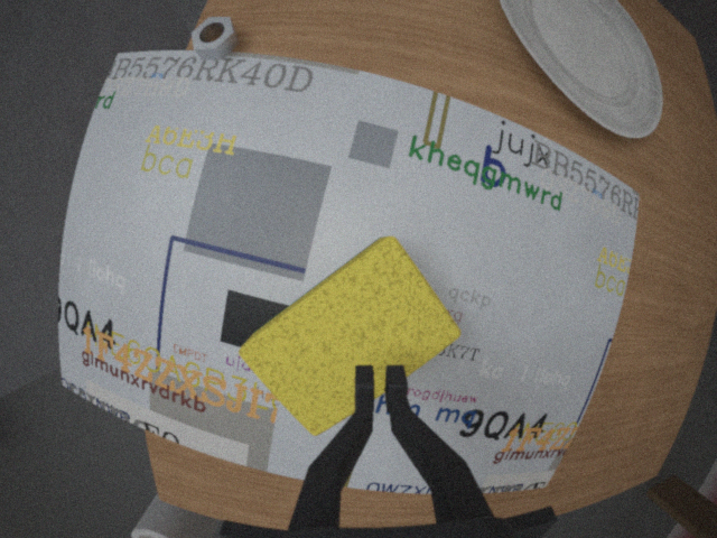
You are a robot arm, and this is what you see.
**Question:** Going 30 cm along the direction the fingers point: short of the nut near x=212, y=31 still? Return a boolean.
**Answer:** False

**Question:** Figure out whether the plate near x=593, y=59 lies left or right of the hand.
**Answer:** right

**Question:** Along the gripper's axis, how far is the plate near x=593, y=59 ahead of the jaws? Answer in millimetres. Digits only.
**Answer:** 135

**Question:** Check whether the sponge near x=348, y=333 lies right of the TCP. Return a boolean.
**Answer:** False

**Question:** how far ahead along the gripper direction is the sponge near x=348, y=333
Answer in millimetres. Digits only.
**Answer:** 29

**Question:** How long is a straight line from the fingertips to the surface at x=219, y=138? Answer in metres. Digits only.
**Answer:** 0.186

